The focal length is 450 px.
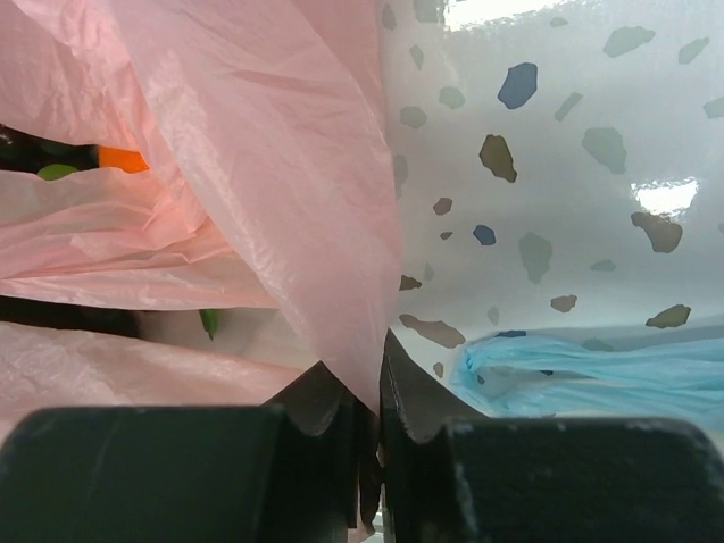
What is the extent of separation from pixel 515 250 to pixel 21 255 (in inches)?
8.94

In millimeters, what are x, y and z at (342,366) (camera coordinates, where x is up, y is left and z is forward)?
(-21, 4, 101)

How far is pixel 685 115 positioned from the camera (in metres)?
0.143

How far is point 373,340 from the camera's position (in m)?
0.122

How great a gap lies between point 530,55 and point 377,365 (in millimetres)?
121

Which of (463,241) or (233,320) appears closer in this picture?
(463,241)

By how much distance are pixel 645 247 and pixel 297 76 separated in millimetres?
141

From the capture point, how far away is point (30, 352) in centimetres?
20.4

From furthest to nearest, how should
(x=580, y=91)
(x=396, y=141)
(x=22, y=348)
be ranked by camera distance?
(x=22, y=348), (x=396, y=141), (x=580, y=91)

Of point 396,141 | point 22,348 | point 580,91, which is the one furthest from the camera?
point 22,348

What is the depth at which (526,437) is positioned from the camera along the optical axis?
0.032 metres

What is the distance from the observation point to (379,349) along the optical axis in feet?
0.375

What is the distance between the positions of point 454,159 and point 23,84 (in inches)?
7.81

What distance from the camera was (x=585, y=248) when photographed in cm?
17.0

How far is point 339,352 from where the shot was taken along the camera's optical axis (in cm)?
11.0

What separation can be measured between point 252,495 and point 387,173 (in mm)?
159

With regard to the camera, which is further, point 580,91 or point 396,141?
point 396,141

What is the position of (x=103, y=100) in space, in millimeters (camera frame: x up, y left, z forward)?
(78, 118, 206)

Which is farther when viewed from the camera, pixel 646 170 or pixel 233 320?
pixel 233 320

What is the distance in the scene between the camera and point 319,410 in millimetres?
76

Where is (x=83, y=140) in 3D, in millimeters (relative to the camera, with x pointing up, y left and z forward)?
(63, 134, 217)

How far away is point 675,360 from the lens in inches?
6.35

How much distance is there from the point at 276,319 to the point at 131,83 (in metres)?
0.126
